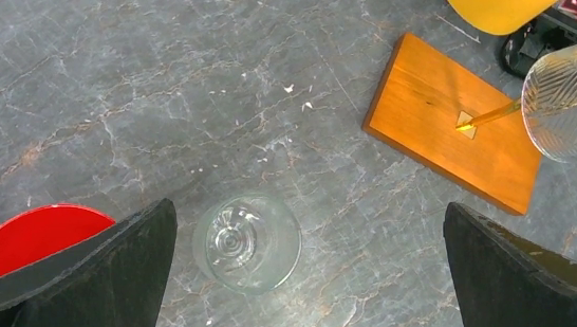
1. Is the surface at (237, 49) less than 87 centimeters out from the lens? Return JSON.
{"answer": true}
2. Range to the surface at (387, 211)? In centimetres, please. Return JSON.
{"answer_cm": 46.5}
3. I want to know how far the surface at (242, 140) is from the camera. In centimetres, please. Return JSON.
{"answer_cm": 43.1}
4. What depth does the camera see the surface at (419, 95) at? In centimetres, please. Return JSON.
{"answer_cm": 47.4}
5. What distance separates the surface at (192, 161) from the camera? In centimetres, please. Return JSON.
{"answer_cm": 41.5}
6. distance camera the surface at (259, 1)
In centimetres, please. Return JSON.
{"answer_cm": 45.8}
7. Work out how far the surface at (419, 95) is from the surface at (242, 140). In centimetres, please. Return JSON.
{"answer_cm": 19.2}
8. how far away is the surface at (304, 52) from the camera in this shot
In centimetres, please. Return JSON.
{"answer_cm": 46.4}
